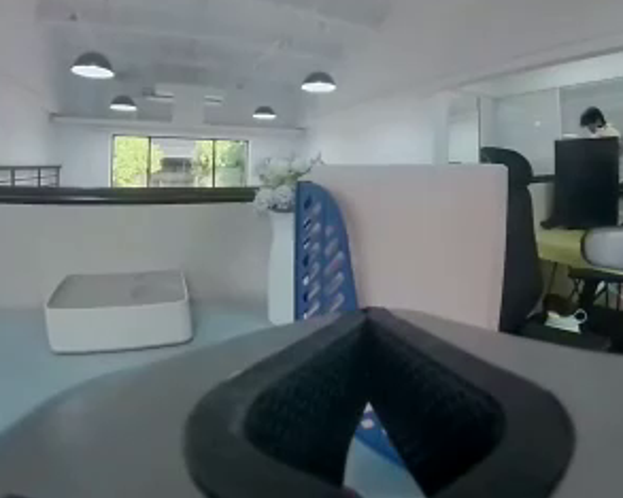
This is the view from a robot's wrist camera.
Q1. How far is the spot at pixel (313,207) located from the spot at pixel (107,98), in inches?
A1. It comes to 261.6 inches.

Q2. what is the distance from camera to the spot at pixel (107,98) minus the distance to the spot at pixel (313,207)
(Unit: inches)
A2. 187.6 inches more distance.

Q3. What's the distance to the spot at pixel (196,407) from the camera position, in inches?
A3. 2.8 inches, roughly.

Q4. How far back from the lens is the spot at pixel (466,135), in inches?
A4. Its depth is about 169.4 inches.

Q5. Find the depth of the spot at pixel (485,32). (Unit: inches)
A5. Close to 107.1 inches.

Q6. Estimate how far from the lens the spot at pixel (570,362) is. (Unit: inches)
A6. Estimated at 2.8 inches.

Q7. Checking: how far is the spot at pixel (413,188) from my camera right now, in inches?
A7. About 11.5 inches from the camera.

